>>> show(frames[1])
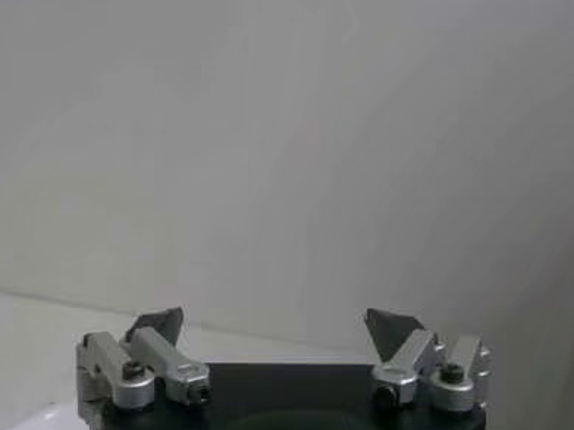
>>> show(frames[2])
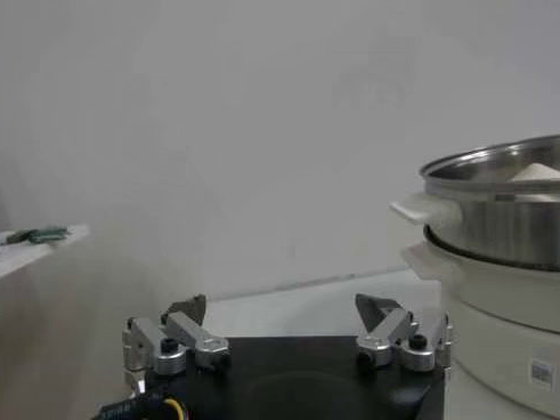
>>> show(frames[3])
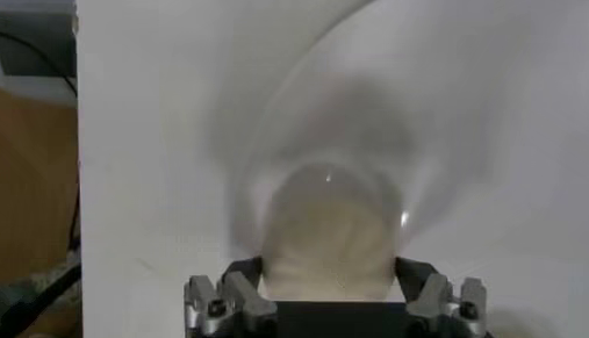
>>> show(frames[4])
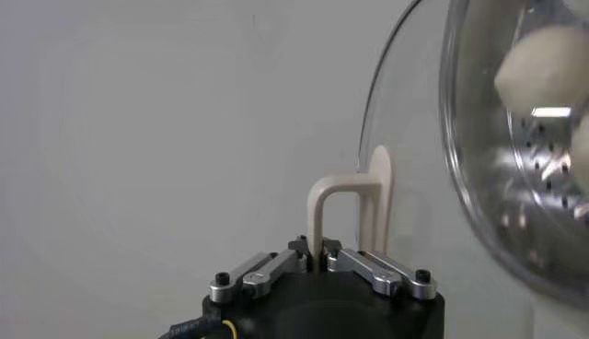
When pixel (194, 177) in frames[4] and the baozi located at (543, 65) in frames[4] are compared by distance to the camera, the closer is the baozi located at (543, 65) in frames[4].
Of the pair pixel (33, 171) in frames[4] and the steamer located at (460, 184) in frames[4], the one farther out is pixel (33, 171) in frames[4].
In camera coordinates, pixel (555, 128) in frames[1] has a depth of 569 mm.
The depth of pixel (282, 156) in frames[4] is 520 mm.
